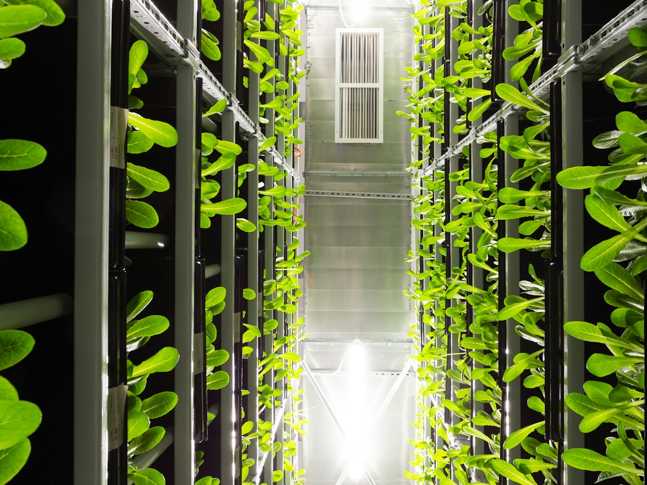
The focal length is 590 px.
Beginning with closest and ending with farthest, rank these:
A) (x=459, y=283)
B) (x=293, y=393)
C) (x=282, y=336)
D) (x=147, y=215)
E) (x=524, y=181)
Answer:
(x=147, y=215)
(x=524, y=181)
(x=459, y=283)
(x=282, y=336)
(x=293, y=393)

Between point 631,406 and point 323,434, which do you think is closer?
point 631,406

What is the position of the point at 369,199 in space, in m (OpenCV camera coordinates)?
(0.48, -0.43, 6.01)

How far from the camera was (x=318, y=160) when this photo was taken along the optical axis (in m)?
6.06

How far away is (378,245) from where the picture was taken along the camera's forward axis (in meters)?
5.98

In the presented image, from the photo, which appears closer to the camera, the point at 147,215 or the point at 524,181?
the point at 147,215

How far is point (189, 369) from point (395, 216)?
4.46m

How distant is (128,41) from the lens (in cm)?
124

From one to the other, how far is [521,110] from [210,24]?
4.32ft

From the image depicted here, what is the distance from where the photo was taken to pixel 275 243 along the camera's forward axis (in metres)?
3.94

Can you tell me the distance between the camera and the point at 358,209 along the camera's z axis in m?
6.00

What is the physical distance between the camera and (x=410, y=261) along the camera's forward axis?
229 inches

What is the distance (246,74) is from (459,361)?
1.84 metres

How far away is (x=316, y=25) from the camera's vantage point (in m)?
6.18

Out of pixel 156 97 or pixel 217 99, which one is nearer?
pixel 156 97

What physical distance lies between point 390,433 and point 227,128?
4.37 m

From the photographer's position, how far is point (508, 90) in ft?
5.79

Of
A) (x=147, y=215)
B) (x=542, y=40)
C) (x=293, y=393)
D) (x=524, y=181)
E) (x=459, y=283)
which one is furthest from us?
(x=293, y=393)

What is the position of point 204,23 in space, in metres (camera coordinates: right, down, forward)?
(-0.48, -0.89, 2.44)

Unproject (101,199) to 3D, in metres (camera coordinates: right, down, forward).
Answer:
(-0.42, -0.08, 1.12)

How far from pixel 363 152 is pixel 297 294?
7.25 feet

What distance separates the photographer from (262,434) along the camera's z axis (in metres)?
3.07

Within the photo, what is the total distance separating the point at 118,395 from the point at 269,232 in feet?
7.71
